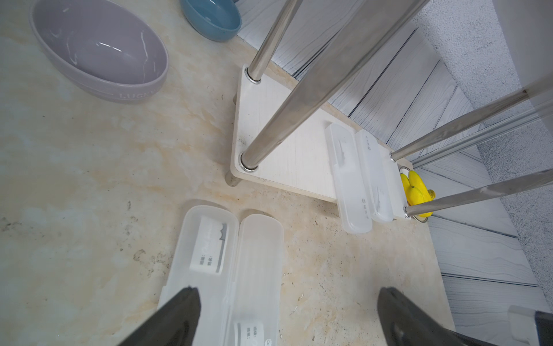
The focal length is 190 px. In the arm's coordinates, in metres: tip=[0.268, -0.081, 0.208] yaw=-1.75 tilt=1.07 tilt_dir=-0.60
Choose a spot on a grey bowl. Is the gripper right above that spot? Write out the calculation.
Grey bowl: at (102, 47)
Spot straight below the gripper: (189, 288)
Offset right in the picture ≈ -0.160 m
Offset up in the picture ≈ 0.258 m
Picture right, in the arm's axes = (cos(yaw), sin(yaw)) = (cos(-1.75), sin(-1.75)) = (-0.178, -0.984)
Picture up, in the arm's axes = (-sin(yaw), cos(yaw)) = (0.984, -0.178)
Move = offset right · picture right + offset up · picture up = -0.160 · (-0.178, -0.984) + 0.258 · (0.984, -0.178) = (0.282, 0.112) m
Target = tip + move = (0.268, -0.081) + (0.282, 0.112) = (0.550, 0.031) m
Length of the move = √(0.282² + 0.112²) = 0.303 m
Lined up (within 0.02 m)? 0.303 ≥ 0.02, so no
